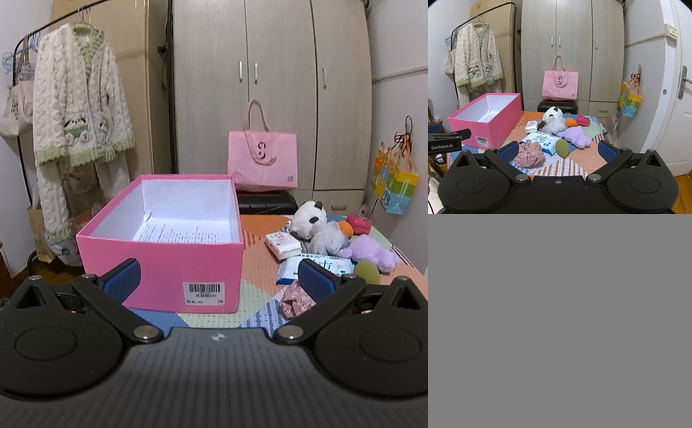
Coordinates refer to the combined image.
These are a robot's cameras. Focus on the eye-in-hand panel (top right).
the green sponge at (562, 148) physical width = 4.0 centimetres
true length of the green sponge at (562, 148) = 5.7 centimetres
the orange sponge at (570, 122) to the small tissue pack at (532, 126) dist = 15.0 centimetres
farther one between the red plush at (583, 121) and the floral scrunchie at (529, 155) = the red plush
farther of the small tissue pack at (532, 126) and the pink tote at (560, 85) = the pink tote
